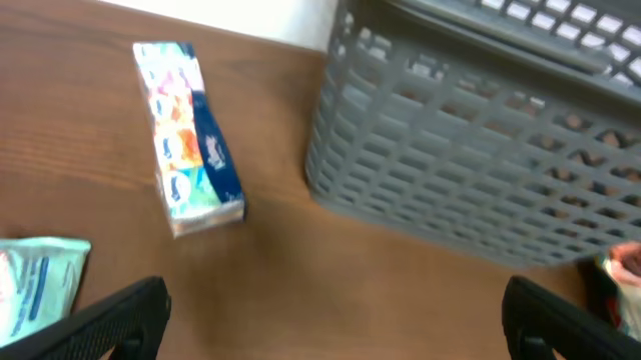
> How far would the fingers have to move in a straight line to touch the small teal soft packet near (x=35, y=285)?
Options: 11 inches | 21 inches
11 inches
